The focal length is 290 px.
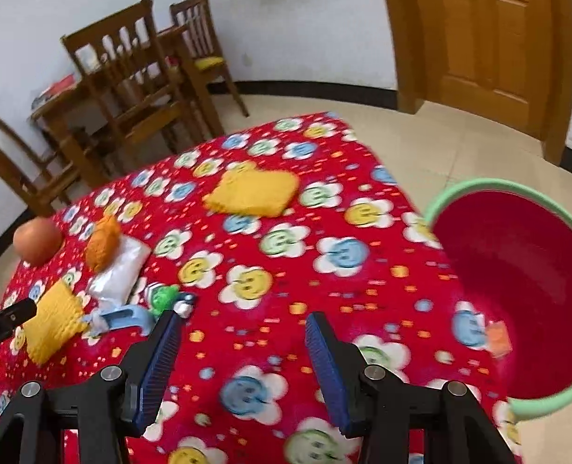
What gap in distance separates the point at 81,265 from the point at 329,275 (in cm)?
27.7

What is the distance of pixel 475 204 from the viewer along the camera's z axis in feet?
0.884

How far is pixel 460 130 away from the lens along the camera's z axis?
1235 millimetres

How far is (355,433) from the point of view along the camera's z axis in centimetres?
6.2

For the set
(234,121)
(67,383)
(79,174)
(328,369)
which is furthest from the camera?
(234,121)

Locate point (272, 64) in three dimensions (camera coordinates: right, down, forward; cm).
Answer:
(-5.9, -116.2, 176.6)

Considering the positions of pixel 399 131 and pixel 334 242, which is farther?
pixel 399 131

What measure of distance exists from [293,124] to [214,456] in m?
0.368

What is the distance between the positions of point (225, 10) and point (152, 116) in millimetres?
1165

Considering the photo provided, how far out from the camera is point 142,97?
102.0 cm

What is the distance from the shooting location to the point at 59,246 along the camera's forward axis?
0.316 metres

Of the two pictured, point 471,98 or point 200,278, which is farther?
point 471,98

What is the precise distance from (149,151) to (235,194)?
1838 mm

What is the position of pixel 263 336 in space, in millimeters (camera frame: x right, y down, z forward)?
(-13, 67, 176)

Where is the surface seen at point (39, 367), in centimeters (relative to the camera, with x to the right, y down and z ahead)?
(-23.7, 13.5, 18.1)

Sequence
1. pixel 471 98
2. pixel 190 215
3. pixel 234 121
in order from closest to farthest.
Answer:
pixel 190 215 < pixel 471 98 < pixel 234 121

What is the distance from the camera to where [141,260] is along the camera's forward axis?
238 mm

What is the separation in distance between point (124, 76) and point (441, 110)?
1618 millimetres

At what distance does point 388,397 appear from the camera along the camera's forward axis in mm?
64

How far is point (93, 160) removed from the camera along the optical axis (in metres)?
1.071

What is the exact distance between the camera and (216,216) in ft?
0.889

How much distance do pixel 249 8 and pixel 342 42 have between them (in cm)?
67.8

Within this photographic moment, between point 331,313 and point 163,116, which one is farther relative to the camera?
point 163,116
